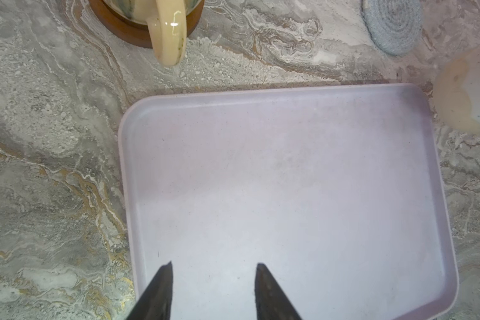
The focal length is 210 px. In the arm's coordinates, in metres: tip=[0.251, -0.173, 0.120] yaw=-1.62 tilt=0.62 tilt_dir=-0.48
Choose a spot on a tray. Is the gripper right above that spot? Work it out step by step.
Tray: pixel (295, 179)
Going straight down, the gripper lands at: (181, 223)
Gap right in the image ~ 0.123 m
Gap up in the image ~ 0.036 m
Image right, in the arm's axes = (cos(yaw), sin(yaw)) = (cos(-1.62), sin(-1.62)) = (-0.049, -0.999)
Image up, in the arm's axes = (-sin(yaw), cos(yaw)) = (0.999, -0.049)
Move = gap right * image right + gap up * image up = 0.123 * (-0.049, -0.999) + 0.036 * (0.999, -0.049) = (0.030, -0.125) m
Target = tip + move = (0.251, -0.173) + (0.030, -0.125) = (0.281, -0.298) m
Length of the move = sqrt(0.030**2 + (-0.125)**2) = 0.129 m
Lined up (within 0.02 m)? 0.129 >= 0.02, so no
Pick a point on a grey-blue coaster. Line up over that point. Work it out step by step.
Grey-blue coaster: pixel (391, 1)
Going straight down, the gripper lands at: (181, 223)
Gap right in the image ~ 0.279 m
Gap up in the image ~ 0.259 m
Image right, in the arm's axes = (cos(yaw), sin(yaw)) = (cos(-1.62), sin(-1.62)) = (-0.049, -0.999)
Image up, in the arm's axes = (-sin(yaw), cos(yaw)) = (0.999, -0.049)
Move = gap right * image right + gap up * image up = 0.279 * (-0.049, -0.999) + 0.259 * (0.999, -0.049) = (0.245, -0.291) m
Target = tip + move = (0.251, -0.173) + (0.245, -0.291) = (0.496, -0.464) m
Length of the move = sqrt(0.245**2 + (-0.291)**2) = 0.380 m
Lined up to begin with (within 0.02 m)? 0.380 >= 0.02, so no
